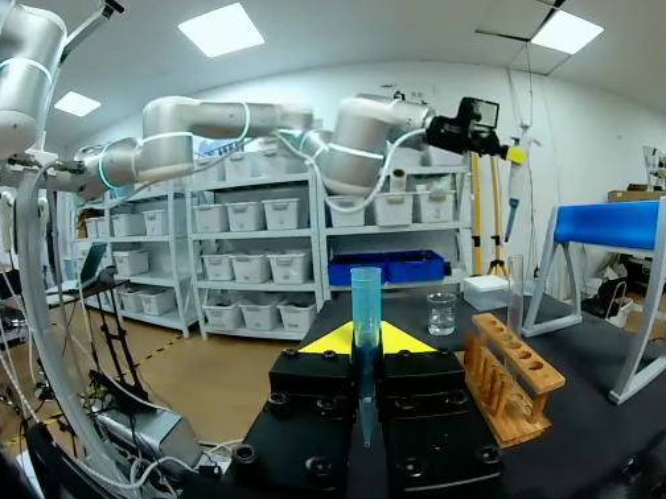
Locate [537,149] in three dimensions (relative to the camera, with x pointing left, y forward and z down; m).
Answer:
(-2.081, 2.166, -0.999)

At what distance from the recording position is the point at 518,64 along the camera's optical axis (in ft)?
6.463

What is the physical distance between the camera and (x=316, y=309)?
7.228 ft

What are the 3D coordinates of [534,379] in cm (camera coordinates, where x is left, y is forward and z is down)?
(-20.2, 21.2, 14.5)

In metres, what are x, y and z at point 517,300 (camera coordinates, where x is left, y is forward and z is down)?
(-0.220, 0.281, 0.067)

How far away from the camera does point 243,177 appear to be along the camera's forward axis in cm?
214.9

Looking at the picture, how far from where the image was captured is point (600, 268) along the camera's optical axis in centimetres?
207.7

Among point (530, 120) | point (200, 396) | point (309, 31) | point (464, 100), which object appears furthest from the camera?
point (530, 120)

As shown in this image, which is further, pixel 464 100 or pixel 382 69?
pixel 382 69

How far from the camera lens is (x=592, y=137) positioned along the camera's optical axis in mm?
1997

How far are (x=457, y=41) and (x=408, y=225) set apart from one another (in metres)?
1.812

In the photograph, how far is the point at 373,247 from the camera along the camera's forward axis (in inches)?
100.98

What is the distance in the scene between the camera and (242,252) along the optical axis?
8.795 feet

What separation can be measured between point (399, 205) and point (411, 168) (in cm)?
31.3

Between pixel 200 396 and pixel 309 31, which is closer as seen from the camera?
pixel 200 396

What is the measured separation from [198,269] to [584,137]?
14.827 feet

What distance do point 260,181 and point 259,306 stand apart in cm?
100.9

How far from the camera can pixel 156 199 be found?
2683mm

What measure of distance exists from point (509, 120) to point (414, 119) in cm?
257.2

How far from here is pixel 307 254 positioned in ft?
7.171

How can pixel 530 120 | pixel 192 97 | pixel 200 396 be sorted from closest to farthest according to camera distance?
pixel 200 396 < pixel 530 120 < pixel 192 97

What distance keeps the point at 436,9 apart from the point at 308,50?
1238mm

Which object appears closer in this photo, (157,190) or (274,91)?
(157,190)
